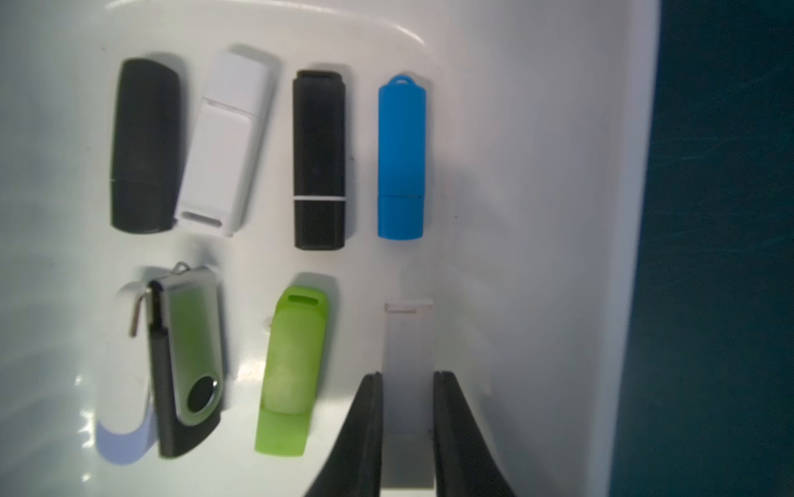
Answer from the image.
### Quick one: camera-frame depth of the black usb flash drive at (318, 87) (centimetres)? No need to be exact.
The camera is 10 centimetres from the black usb flash drive at (318, 87).

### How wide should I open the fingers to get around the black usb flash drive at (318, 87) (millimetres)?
roughly 17 millimetres

